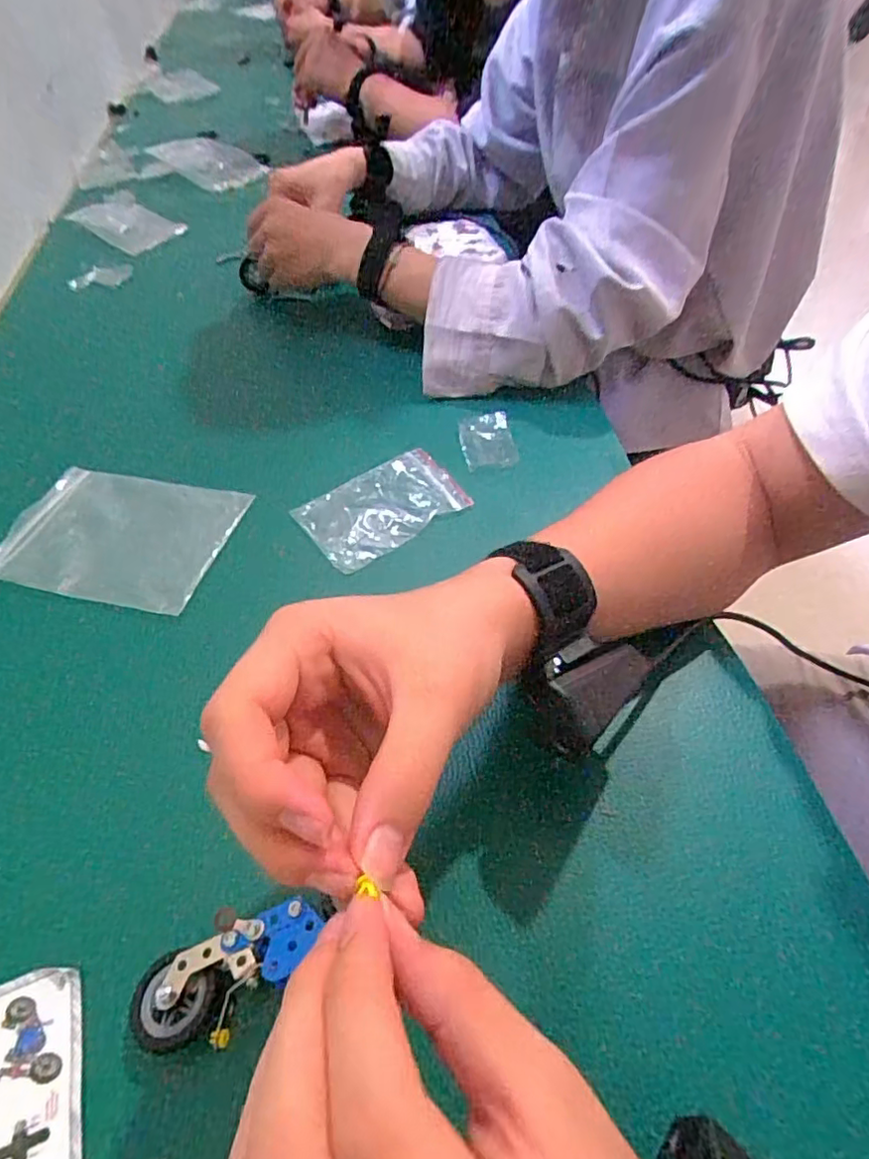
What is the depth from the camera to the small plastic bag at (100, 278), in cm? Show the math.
Edge pixels: (68, 280), (131, 274)
Real span parallel to the image plane ≈ 7.5 cm
Span in the image = sqrt((131 - 68)^2 + (280 - 274)^2) = 63 px
Focal length ≈ 600 px
Depth = focal length * real span / span in the image = 600 * 7.5 / 63 = 71.4 cm
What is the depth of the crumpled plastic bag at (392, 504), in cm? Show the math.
Edge pixels: (316, 546), (448, 472)
Real span parallel to the image plane ≈ 11.4 cm
Span in the image = sqrt((448 - 316)^2 + (546 - 472)^2) = 151 px
Depth = focal length * real span / span in the image = 600 * 11.4 / 151 = 45.3 cm
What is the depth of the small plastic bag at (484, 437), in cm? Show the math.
Edge pixels: (488, 412), (504, 468)
Real span parallel to the image plane ≈ 4.7 cm
Span in the image = sqrt((504 - 488)^2 + (468 - 412)^2) = 58 px
Depth = focal length * real span / span in the image = 600 * 4.7 / 58 = 48.6 cm
